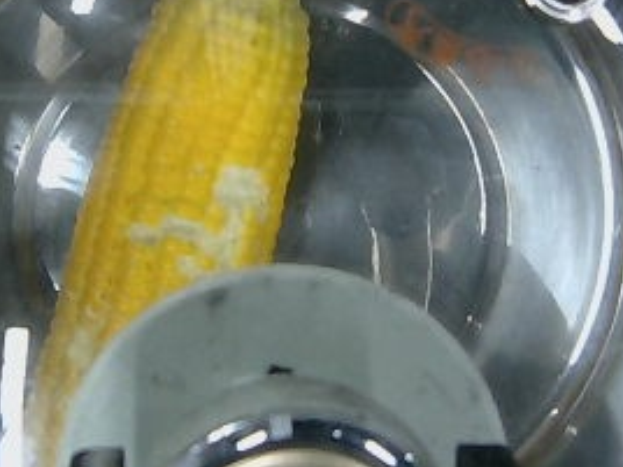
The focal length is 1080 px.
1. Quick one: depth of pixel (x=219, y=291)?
6.4 inches
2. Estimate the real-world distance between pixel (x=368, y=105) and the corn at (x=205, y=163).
2.6 inches
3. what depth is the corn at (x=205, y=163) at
9.2 inches
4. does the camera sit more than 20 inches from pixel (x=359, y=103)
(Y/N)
N
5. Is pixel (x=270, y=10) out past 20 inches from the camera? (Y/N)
N
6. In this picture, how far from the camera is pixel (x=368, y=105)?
11.2 inches
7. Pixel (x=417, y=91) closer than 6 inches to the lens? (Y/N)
N
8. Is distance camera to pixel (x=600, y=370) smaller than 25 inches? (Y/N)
Y
